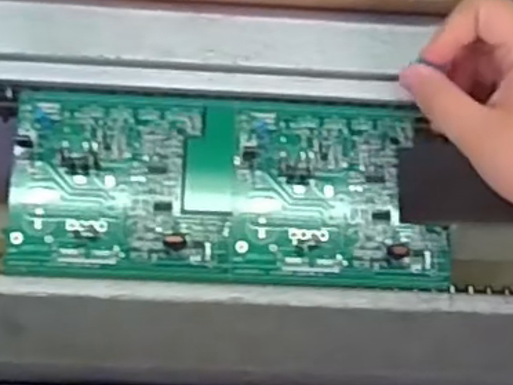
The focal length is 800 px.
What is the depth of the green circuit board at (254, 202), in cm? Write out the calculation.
Opposite edges: (6, 216), (449, 233)
True span ≈ 22.3 cm
Span in pixels = √((449 - 6)² + (233 - 216)²) = 443 px
Distance from the camera = focal length × true span / span in pixels = 800 × 22.3 / 443 = 40.3 cm
